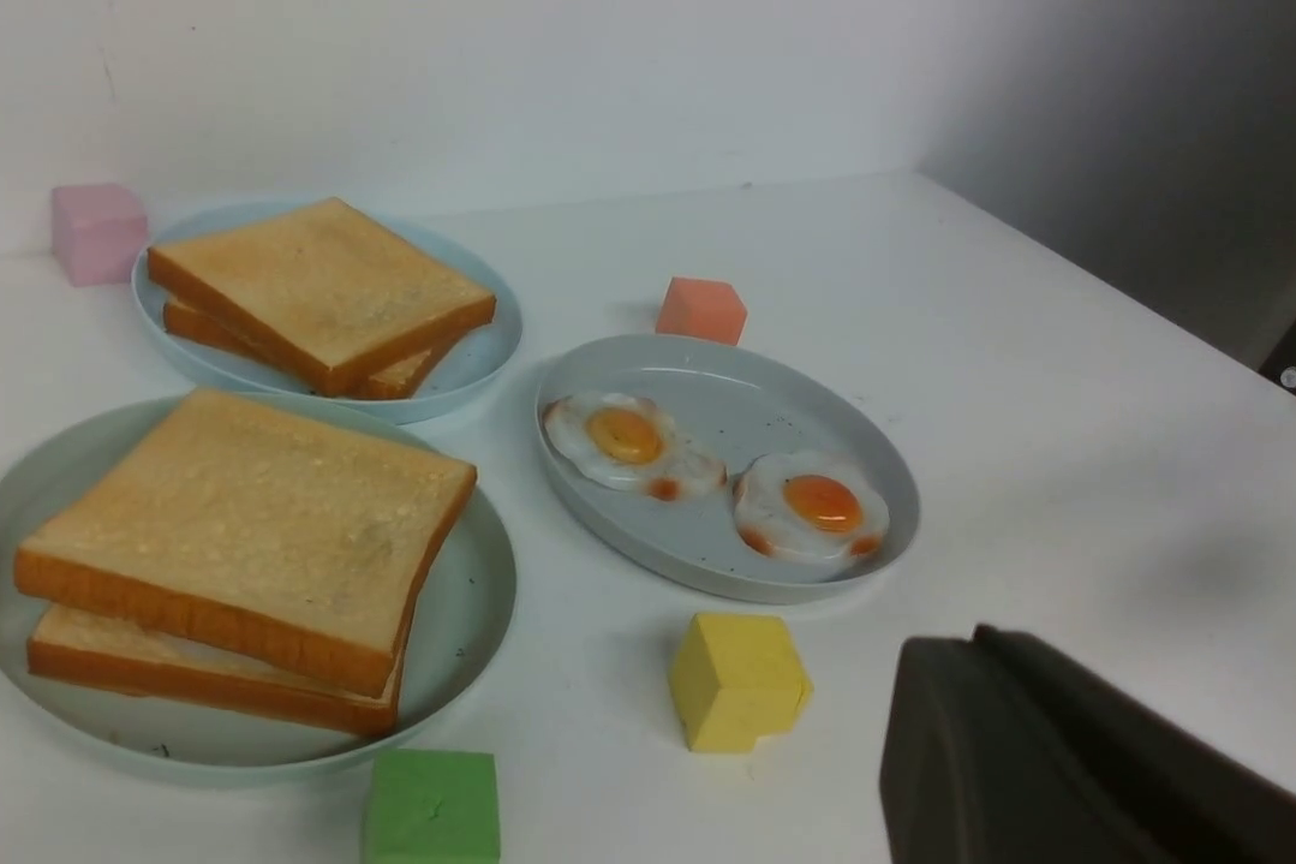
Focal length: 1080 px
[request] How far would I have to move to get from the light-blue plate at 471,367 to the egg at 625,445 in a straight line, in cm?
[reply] 9.9
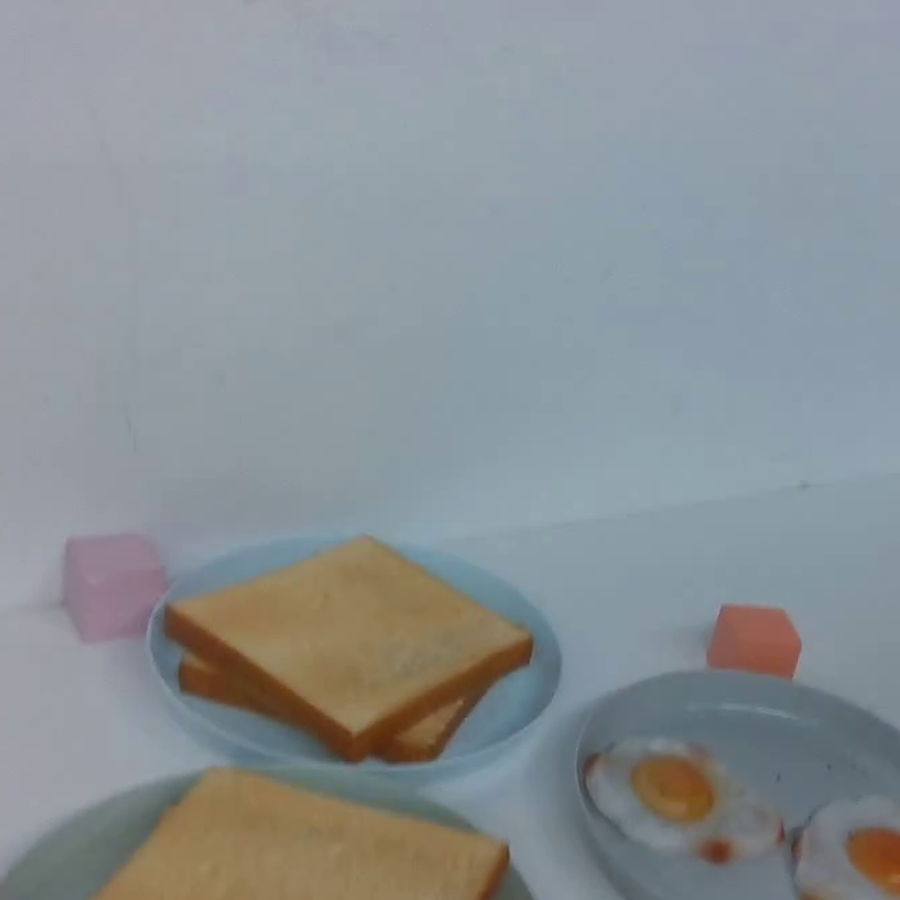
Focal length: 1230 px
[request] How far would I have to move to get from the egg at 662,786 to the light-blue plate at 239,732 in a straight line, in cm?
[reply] 18.3
